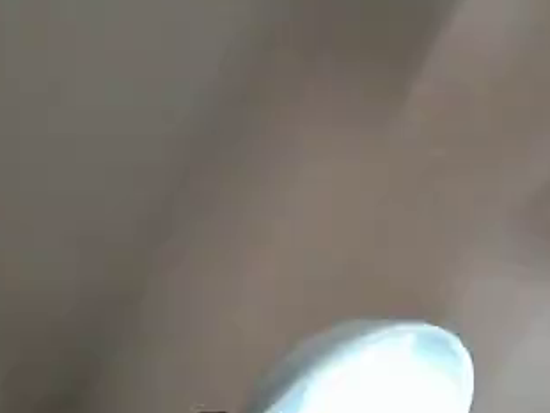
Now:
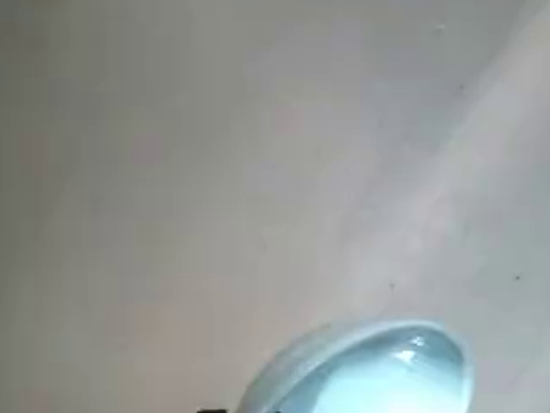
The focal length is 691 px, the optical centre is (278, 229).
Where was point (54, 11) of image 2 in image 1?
[359, 27]
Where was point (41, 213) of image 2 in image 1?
[330, 172]
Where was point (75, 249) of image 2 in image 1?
[348, 196]
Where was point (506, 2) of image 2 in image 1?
out of view
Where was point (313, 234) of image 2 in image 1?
[510, 174]
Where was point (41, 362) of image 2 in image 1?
[314, 279]
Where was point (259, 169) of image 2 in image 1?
[480, 128]
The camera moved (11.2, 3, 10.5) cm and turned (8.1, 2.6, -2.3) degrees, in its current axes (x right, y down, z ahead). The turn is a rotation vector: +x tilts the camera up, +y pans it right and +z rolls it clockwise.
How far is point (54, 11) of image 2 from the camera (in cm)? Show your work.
In image 1: (359, 27)
Lens distortion: small
With the camera's turn undone = (359, 27) rotated by (-8.1, -2.6, 2.3) degrees = (331, 133)
Parallax in x = 331 − 54 = 277 px
Pixels from centre = 331 − 278 = 53 px
Depth = (focal length × move right − pixels from centre × move ahead) ÷ parallax = (691 × 11.2 − 53 × 10.5) ÷ 277 = (7739.2 − 556.5) ÷ 277 = 7182.7 ÷ 277 = 25.9 cm
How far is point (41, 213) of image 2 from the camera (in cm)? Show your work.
In image 1: (330, 172)
Lens distortion: small
With the camera's turn undone = (330, 172) rotated by (-8.1, -2.6, 2.3) degrees = (299, 271)
Parallax in x = 299 − 41 = 258 px
Pixels from centre = 299 − 278 = 21 px
Depth = (focal length × move right − pixels from centre × move ahead) ÷ parallax = (691 × 11.2 − 21 × 10.5) ÷ 258 = (7739.2 − 220.5) ÷ 258 = 7518.7 ÷ 258 = 29.1 cm
